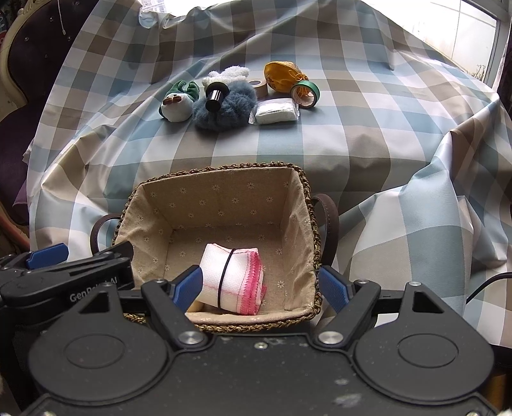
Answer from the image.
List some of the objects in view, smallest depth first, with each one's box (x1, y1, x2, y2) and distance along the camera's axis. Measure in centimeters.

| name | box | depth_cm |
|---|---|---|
| pink white folded cloth | [196, 244, 267, 315] | 24.6 |
| checkered tablecloth | [27, 0, 512, 347] | 29.1 |
| black cylinder | [205, 82, 229, 112] | 32.4 |
| blue fluffy plush | [192, 81, 257, 132] | 32.4 |
| white plastic-wrapped packet | [249, 98, 300, 124] | 32.8 |
| woven basket | [91, 162, 339, 333] | 34.1 |
| green white plush toy | [159, 80, 199, 122] | 34.7 |
| green tape roll | [290, 80, 320, 108] | 36.3 |
| brown tape roll | [248, 80, 268, 98] | 38.8 |
| white fluffy plush | [202, 66, 249, 89] | 40.4 |

